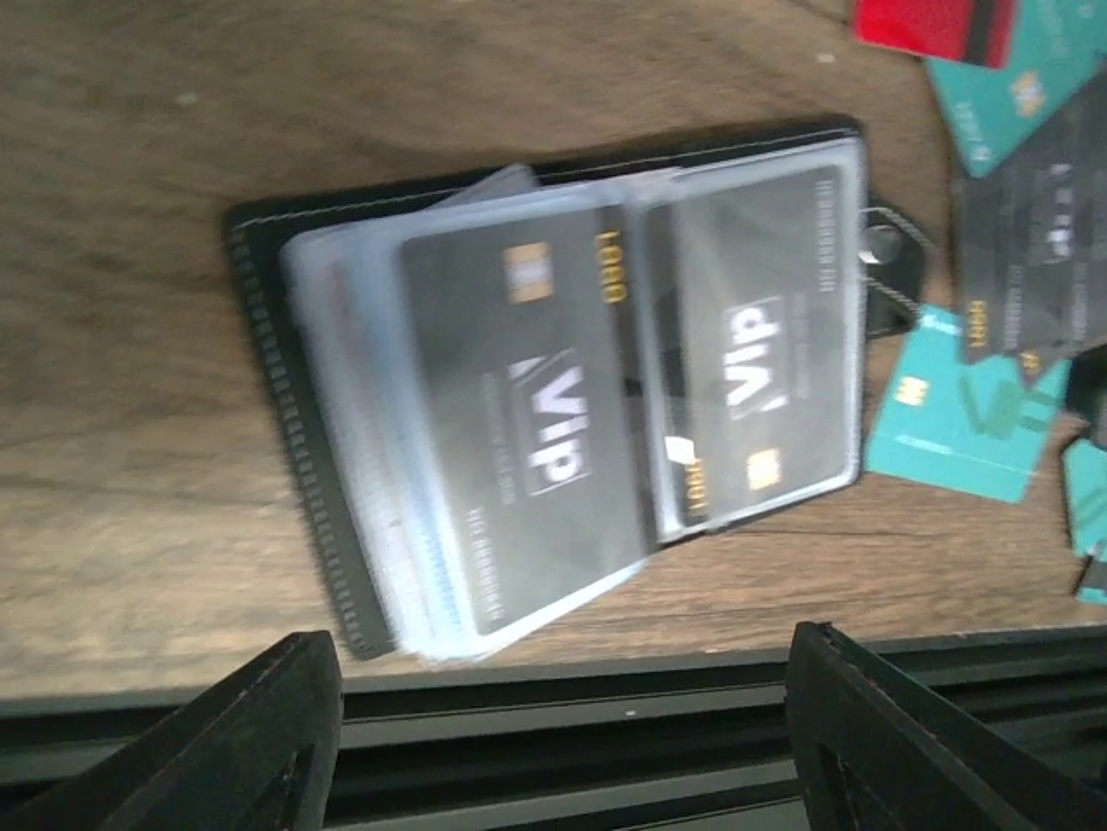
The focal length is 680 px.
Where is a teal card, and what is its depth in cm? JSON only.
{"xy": [959, 425], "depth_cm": 22.5}
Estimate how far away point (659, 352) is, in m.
0.163
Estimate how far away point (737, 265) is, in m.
0.162
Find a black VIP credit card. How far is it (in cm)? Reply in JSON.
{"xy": [509, 298], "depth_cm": 13.6}
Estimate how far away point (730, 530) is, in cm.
20.0
